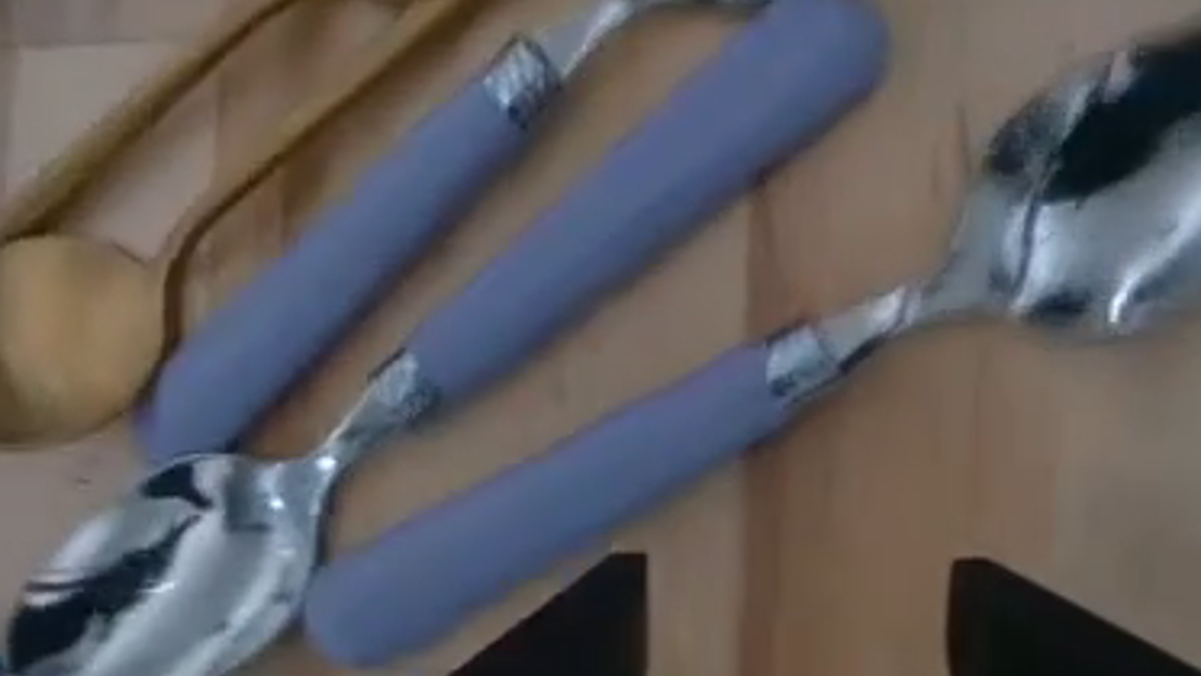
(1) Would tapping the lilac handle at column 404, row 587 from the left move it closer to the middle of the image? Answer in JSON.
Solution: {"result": "yes"}
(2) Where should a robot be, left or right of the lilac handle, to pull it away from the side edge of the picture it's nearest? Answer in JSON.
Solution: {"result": "right"}
